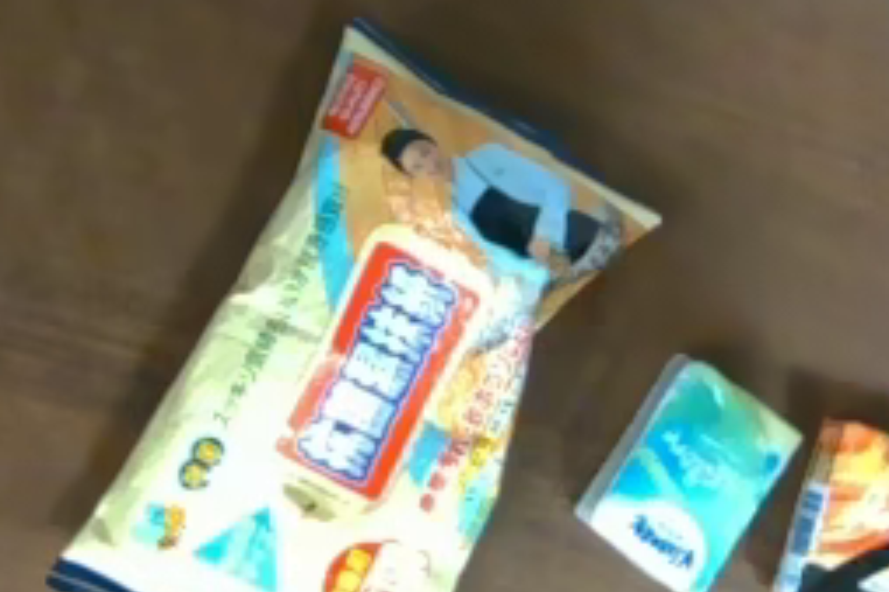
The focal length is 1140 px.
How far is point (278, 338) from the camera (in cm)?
39.8
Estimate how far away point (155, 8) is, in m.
0.436
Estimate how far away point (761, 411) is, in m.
0.429
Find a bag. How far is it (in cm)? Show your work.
Pixel: (288, 520)
Edges: (218, 310), (501, 447)
Span in pixels = √((501 - 218)² + (447 - 310)²) = 314 px
Physical span ≈ 11.2 cm
Depth = focal length · physical span / span in pixels = 1140 · 11.2 / 314 = 40.7 cm
